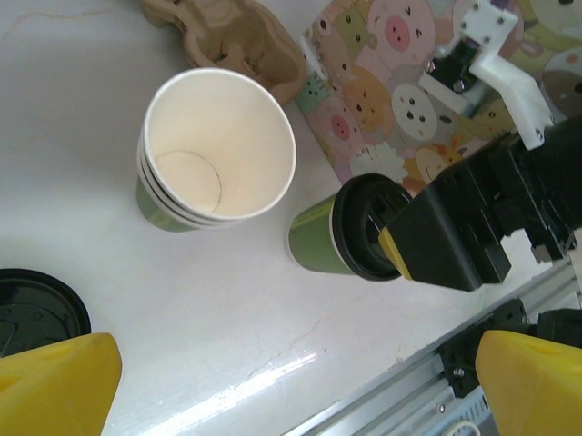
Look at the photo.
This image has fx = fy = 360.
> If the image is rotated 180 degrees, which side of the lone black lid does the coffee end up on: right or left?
left
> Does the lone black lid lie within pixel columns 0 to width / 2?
yes
